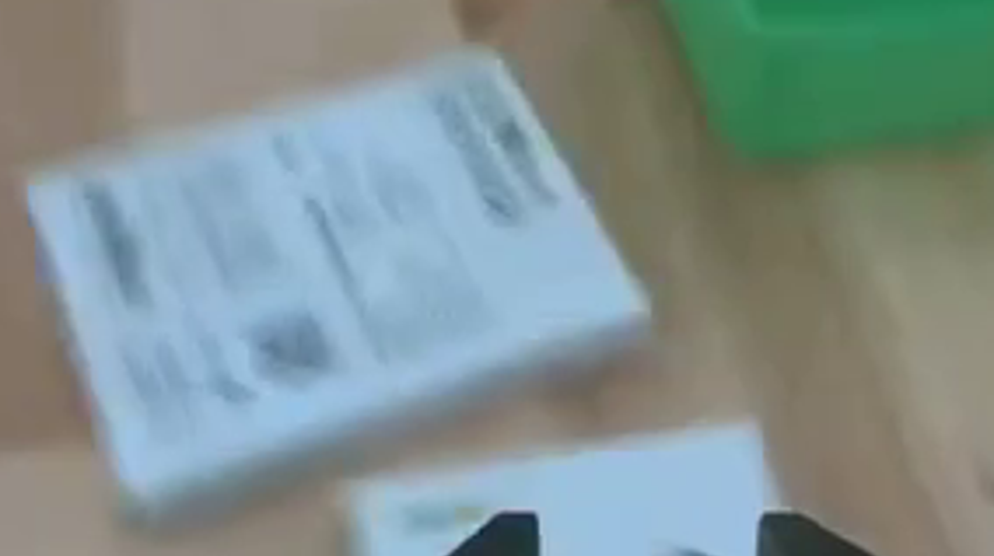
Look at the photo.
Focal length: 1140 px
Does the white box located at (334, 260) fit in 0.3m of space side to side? yes
